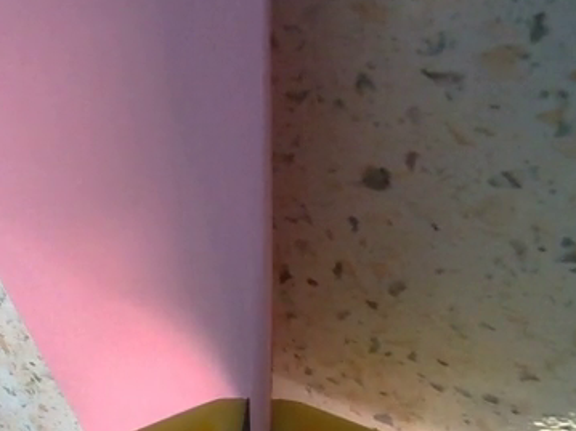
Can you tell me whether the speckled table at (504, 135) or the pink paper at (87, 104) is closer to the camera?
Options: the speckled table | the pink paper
the speckled table
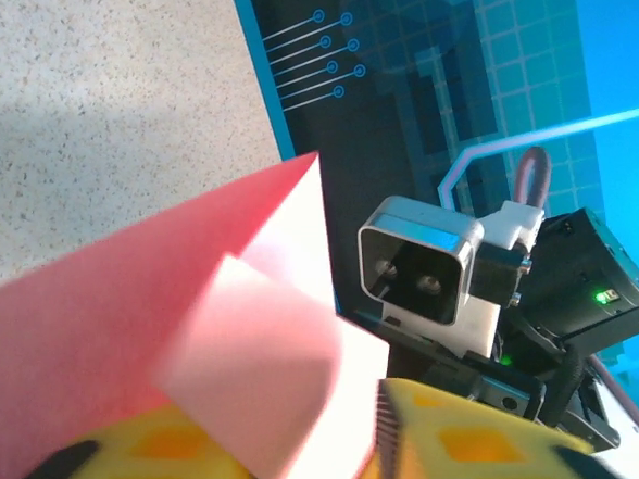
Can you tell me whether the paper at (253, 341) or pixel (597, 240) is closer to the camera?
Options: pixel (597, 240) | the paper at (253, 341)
the paper at (253, 341)
